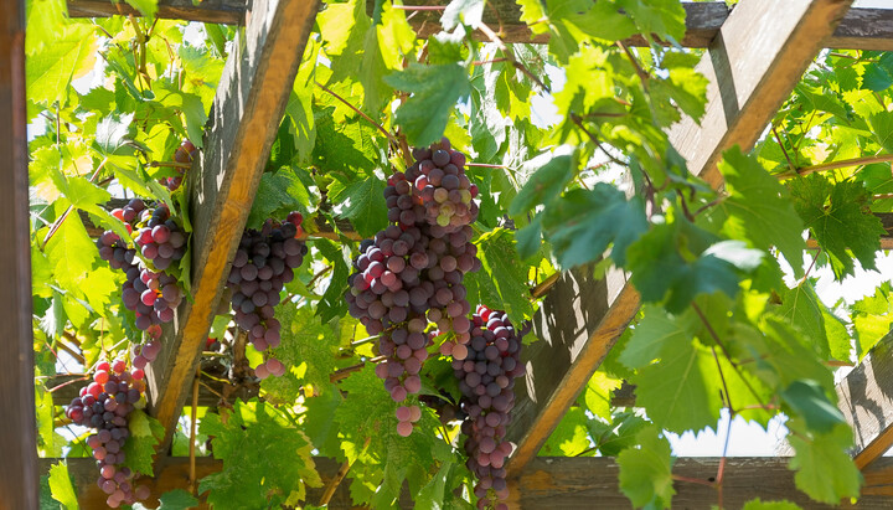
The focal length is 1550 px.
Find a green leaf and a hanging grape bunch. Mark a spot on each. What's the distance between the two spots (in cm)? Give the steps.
Green leaf: pixel (760, 209), depth ≈ 108.3 cm
Hanging grape bunch: pixel (414, 276), depth ≈ 148.6 cm
Difference in the image plane ≈ 25.6 cm
Depth difference = 148.6 - 108.3 = 40.3 cm
Distance = sqrt(difference in the image plane^2 + depth difference^2) = sqrt(25.6^2 + 40.3^2) = 47.7 cm
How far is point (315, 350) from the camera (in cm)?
170.8
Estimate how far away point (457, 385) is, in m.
1.762
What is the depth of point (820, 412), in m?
0.974
